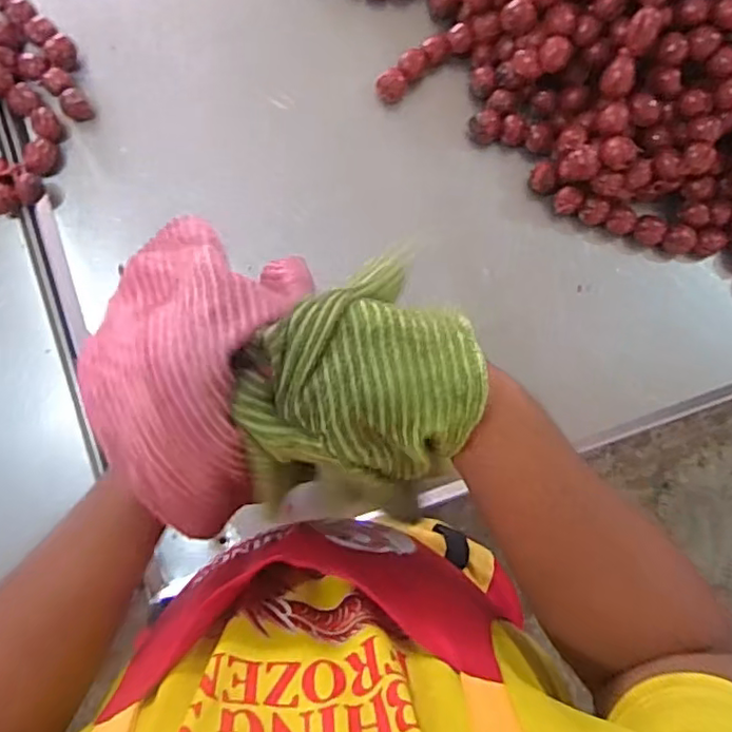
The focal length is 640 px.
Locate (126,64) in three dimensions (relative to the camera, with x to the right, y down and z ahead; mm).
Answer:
(-308, -386, 812)

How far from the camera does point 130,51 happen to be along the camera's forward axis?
31.95 inches

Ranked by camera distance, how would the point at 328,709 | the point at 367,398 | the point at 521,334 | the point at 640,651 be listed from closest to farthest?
the point at 328,709
the point at 367,398
the point at 640,651
the point at 521,334

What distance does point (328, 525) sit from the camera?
50.7 centimetres

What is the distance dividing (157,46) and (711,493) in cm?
158.2

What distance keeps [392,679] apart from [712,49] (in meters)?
0.717

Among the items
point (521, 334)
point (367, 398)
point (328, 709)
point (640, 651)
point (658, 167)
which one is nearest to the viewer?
point (328, 709)

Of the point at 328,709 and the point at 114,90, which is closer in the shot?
the point at 328,709

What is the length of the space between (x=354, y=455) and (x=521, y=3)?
0.601 metres

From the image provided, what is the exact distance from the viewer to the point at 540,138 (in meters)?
0.790

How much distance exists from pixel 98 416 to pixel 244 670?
178mm

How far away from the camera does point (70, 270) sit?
2.538 ft

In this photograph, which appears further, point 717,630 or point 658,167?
point 658,167

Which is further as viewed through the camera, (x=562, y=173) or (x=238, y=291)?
(x=562, y=173)

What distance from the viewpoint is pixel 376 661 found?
335mm

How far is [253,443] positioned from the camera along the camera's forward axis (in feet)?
1.277

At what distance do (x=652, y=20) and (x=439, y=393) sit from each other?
0.556 m

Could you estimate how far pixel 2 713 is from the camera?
1.311 ft

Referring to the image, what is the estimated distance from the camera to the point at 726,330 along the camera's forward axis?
814 mm

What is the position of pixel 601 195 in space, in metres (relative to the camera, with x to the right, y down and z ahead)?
(0.283, -0.205, 0.766)

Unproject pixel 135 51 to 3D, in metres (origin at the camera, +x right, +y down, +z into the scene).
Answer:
(-0.296, -0.404, 0.813)

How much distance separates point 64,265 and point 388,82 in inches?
17.95

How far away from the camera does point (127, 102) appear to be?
0.813 m
